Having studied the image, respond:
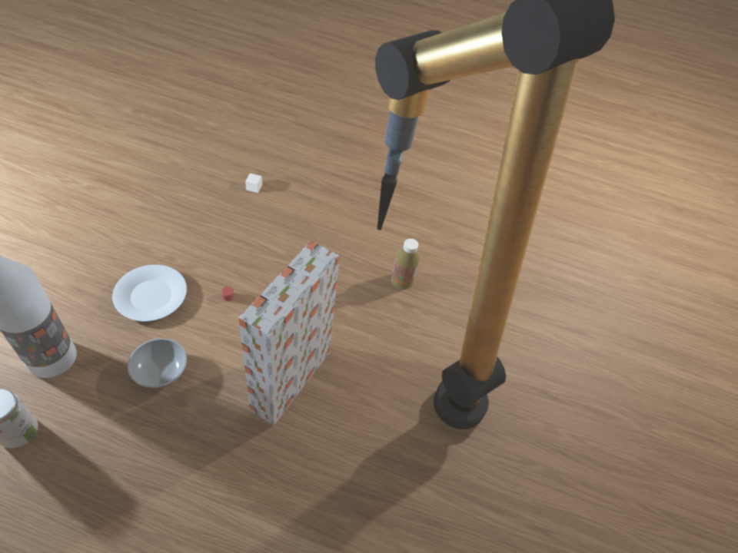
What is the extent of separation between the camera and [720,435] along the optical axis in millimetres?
1151

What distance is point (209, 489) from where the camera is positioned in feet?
3.217

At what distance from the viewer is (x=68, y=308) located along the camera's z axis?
1.173 metres

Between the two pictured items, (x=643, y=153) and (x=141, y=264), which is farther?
(x=643, y=153)

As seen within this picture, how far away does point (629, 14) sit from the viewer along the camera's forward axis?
2.286m

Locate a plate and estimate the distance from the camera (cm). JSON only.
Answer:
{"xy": [149, 293], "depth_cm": 121.3}

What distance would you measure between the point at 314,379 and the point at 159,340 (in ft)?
1.020

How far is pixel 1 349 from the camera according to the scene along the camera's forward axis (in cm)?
110.1

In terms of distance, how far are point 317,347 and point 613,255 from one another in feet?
2.670

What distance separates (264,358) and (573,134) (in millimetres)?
1284

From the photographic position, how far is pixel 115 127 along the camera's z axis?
1.537 metres

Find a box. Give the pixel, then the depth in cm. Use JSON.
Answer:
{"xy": [289, 331], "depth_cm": 89.3}

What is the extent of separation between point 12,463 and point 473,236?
1060mm

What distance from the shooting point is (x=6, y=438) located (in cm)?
95.3

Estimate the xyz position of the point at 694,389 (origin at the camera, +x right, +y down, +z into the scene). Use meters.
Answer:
(0.688, 0.240, 1.212)

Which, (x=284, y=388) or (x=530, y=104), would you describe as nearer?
(x=530, y=104)

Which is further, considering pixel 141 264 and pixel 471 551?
pixel 141 264

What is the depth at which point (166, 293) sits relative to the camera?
121.6cm

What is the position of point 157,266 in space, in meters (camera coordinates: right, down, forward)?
(-0.459, -0.021, 1.243)
